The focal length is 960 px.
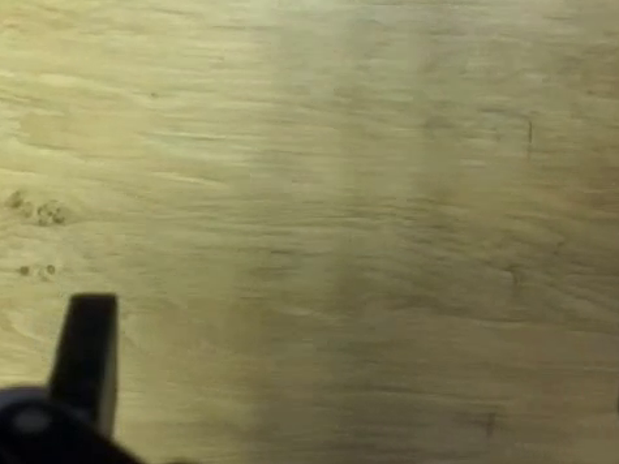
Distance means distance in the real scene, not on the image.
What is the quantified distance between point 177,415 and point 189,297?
0.178 feet

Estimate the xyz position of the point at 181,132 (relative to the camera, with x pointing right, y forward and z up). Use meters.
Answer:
(-0.050, 0.368, 0.039)

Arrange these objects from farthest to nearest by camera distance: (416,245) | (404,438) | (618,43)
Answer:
(404,438), (416,245), (618,43)

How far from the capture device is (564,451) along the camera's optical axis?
15.69 inches

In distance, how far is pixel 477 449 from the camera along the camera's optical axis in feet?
1.31

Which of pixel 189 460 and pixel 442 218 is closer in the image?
pixel 442 218

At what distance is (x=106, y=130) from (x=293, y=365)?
4.81 inches

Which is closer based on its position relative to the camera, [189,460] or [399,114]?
[399,114]

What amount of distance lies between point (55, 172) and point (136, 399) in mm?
104

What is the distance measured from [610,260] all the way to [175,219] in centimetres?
16.5

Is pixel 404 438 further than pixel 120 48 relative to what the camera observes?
Yes

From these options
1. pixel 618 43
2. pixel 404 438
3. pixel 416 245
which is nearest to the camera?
pixel 618 43

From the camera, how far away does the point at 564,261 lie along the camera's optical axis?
376 mm

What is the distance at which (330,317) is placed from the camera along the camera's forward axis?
0.39 meters

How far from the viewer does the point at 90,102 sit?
14.40 inches

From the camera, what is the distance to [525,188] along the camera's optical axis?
368 millimetres

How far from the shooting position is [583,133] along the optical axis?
1.187 feet

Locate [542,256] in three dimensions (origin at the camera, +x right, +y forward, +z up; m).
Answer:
(0.086, 0.376, -0.009)

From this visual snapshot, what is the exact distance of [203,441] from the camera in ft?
1.33

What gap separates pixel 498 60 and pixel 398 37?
0.04 metres

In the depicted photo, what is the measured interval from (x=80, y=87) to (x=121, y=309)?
9.3cm

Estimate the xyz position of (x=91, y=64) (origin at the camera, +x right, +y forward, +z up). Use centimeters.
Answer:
(-8.4, 36.2, 6.5)

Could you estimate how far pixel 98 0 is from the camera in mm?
355
